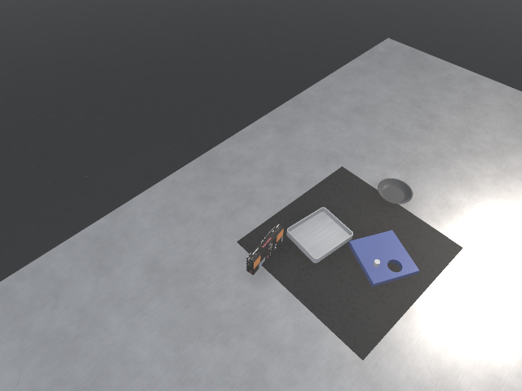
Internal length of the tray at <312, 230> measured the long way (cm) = 10.4 centimeters
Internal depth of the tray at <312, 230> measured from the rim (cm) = 1.3 centimeters
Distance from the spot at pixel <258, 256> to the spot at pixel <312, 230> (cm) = 15.4 centimeters
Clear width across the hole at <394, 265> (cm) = 2.9 centimeters
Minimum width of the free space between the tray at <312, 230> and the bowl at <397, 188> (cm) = 12.3 centimeters
